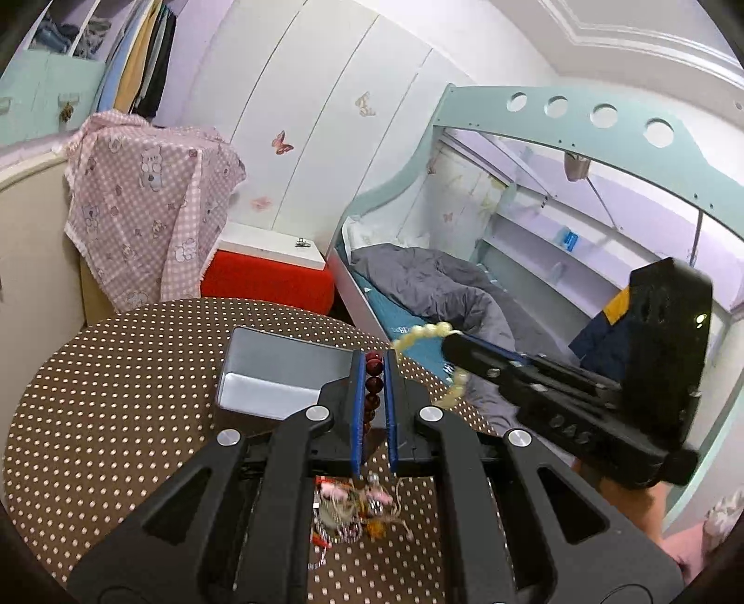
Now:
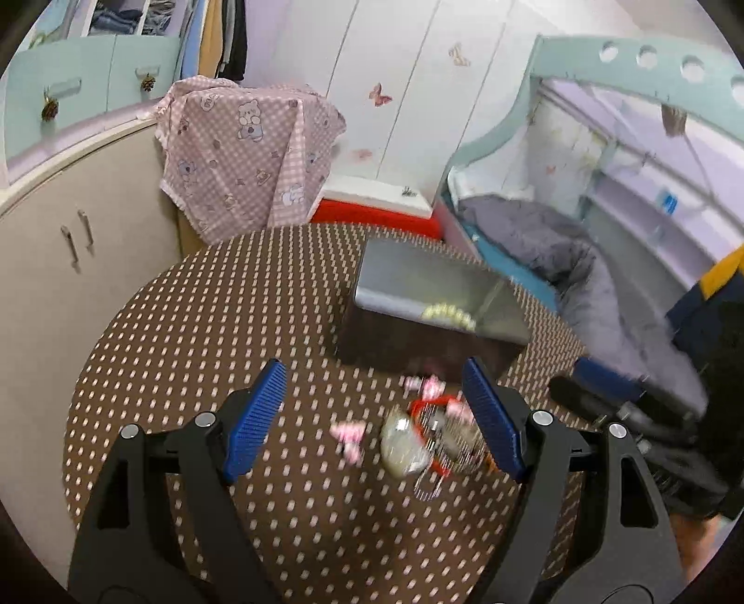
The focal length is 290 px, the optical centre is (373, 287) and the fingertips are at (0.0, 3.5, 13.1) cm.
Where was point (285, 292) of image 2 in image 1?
[167, 377]
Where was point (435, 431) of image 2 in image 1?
[312, 510]
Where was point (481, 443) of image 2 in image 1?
[358, 517]
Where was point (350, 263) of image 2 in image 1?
[227, 344]
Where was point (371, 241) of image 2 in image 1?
[238, 332]
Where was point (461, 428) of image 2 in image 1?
[336, 505]
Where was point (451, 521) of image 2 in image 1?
[342, 584]
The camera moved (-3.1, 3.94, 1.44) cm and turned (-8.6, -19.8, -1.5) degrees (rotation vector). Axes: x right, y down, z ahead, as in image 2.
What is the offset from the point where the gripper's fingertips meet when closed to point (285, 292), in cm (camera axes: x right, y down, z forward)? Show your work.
Match in image 1: (167, 377)
Lens distortion: too large to triangulate
Depth: about 26.1 cm
Right of the camera: about -8.2 cm
Down from the camera: about 0.5 cm
Offset = (right, down, depth) - fingertips = (-8.2, 0.5, 26.1) - (0.0, 3.5, 13.1) = (-8.2, -3.0, 13.0) cm
Is that point where the fingertips would close? no
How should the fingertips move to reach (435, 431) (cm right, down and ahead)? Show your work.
Match in image 1: (312, 510)
Lens distortion: too large to triangulate
Depth: about 18.4 cm
Right of the camera: about 4.3 cm
Down from the camera: about 10.3 cm
Offset = (right, down, depth) - fingertips = (4.3, 10.3, 18.4) - (0.0, 3.5, 13.1) = (4.3, 6.8, 5.3) cm
Is that point where the fingertips would close? no
